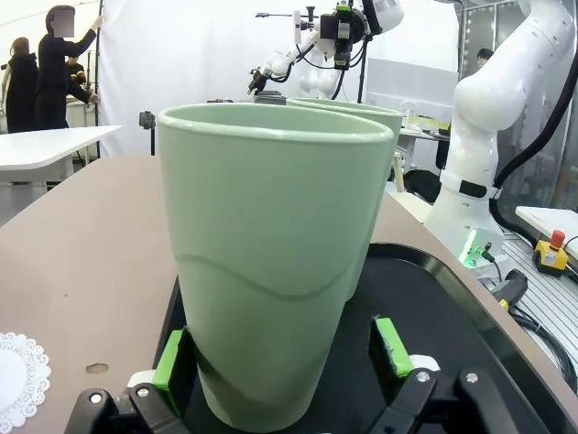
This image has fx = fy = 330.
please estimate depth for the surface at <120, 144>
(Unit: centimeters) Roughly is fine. 236cm
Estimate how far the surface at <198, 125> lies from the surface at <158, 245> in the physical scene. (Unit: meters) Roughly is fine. 0.28m
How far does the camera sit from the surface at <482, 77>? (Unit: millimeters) 489mm
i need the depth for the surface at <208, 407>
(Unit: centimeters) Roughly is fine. 17cm
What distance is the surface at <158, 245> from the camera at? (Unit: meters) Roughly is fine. 0.33m
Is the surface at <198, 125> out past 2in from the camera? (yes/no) Yes
